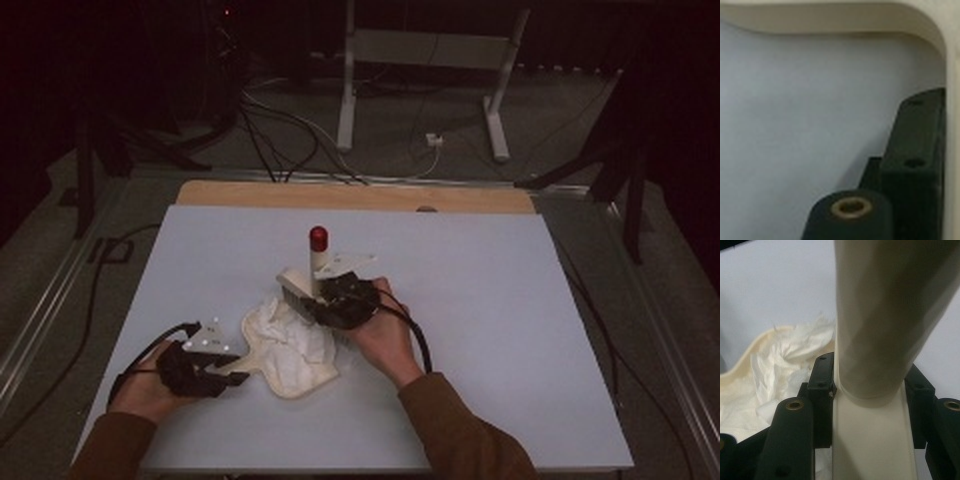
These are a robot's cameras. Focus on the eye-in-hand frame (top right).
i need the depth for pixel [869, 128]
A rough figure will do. Approx. 12 centimeters.
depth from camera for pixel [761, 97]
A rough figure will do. Approx. 13 centimeters.
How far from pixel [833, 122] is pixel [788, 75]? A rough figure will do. Approx. 2 centimeters.
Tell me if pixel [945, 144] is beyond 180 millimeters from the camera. No.
